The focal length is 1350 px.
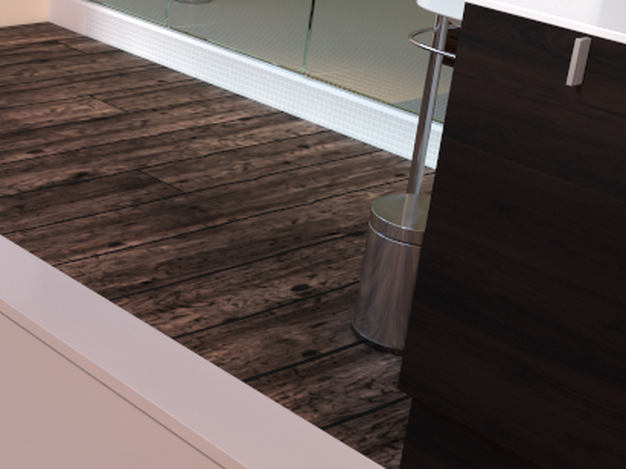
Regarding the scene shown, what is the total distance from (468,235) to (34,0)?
11.1ft

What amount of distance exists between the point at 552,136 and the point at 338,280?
1.26 meters

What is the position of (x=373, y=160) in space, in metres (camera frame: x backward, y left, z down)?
(-3.91, -0.17, -0.21)

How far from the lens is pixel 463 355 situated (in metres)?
2.08

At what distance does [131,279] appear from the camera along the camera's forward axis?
297 centimetres

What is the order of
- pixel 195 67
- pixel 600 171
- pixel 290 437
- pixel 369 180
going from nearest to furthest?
1. pixel 290 437
2. pixel 600 171
3. pixel 369 180
4. pixel 195 67

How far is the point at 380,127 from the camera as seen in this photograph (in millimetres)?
4003

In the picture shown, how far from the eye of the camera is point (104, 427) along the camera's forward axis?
1.21m

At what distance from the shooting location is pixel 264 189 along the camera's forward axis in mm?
3590

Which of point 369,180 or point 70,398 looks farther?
point 369,180

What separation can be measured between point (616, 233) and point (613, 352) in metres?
0.17

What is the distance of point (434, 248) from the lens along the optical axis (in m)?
2.07

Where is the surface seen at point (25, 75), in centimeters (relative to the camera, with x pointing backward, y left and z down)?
(-438, 95, -53)

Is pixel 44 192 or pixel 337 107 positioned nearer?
pixel 44 192

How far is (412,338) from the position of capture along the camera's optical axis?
2153 mm

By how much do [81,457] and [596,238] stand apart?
875 mm

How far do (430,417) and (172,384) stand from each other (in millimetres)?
1079

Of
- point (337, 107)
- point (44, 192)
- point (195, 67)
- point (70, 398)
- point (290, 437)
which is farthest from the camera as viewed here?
point (195, 67)

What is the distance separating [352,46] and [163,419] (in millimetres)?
3002

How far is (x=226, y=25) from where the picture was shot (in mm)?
4422

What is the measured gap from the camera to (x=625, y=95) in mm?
1780

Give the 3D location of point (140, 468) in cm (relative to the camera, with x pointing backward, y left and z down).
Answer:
(-118, 15, 20)

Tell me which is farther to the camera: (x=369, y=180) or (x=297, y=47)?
(x=297, y=47)
